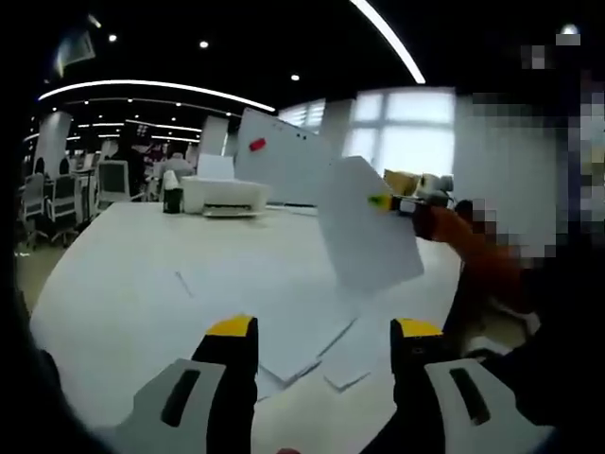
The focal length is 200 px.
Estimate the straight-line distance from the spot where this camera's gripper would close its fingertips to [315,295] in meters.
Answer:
0.229

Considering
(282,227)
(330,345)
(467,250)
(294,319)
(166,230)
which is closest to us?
(330,345)

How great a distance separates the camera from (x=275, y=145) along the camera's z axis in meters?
1.265

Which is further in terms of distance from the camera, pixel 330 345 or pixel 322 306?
pixel 322 306

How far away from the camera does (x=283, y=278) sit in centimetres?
38.2

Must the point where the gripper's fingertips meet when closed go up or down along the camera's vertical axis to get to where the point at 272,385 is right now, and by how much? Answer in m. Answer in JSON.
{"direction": "down", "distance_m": 0.105}

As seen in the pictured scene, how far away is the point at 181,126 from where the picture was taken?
445.9cm

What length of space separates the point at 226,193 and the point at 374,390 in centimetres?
86.4

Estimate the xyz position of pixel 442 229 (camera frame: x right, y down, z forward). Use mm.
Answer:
(276, 3, 387)

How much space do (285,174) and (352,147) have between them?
1.933 metres

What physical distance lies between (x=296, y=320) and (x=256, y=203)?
77.2cm

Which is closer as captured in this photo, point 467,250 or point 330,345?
point 330,345

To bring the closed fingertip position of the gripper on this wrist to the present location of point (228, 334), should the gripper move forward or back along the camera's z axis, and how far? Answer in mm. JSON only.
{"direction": "back", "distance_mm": 42}

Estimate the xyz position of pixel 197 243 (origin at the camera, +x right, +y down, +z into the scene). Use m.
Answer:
(-0.317, 0.040, 0.446)

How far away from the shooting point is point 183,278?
0.285m

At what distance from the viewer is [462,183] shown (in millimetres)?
1873

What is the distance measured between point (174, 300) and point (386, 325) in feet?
1.078

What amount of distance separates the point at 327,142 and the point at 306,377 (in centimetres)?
172.0

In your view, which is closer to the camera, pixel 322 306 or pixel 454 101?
pixel 322 306

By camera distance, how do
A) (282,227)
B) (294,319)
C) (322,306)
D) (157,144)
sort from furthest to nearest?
(157,144) > (282,227) > (322,306) > (294,319)

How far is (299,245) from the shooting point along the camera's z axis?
1.996 feet

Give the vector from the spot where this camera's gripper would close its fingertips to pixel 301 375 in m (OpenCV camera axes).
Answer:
(-0.017, 0.105, 0.043)

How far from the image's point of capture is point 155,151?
13.690 ft

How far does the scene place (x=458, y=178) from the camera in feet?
6.265

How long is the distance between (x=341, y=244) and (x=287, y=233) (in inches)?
13.04

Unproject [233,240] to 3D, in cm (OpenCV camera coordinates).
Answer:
(-24.2, 3.6, 52.8)

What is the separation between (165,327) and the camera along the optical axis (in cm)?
16.9
